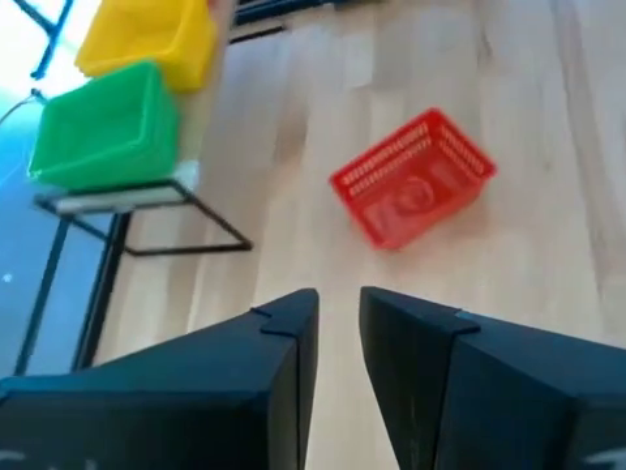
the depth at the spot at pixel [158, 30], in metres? 0.544
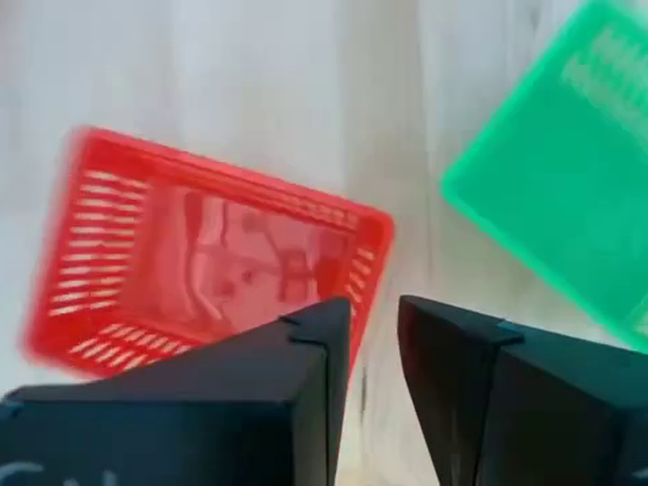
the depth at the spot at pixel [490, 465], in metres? 0.064
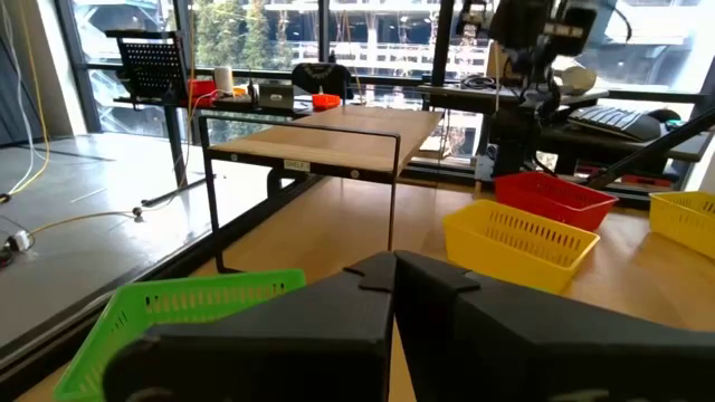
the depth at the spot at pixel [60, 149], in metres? 4.444
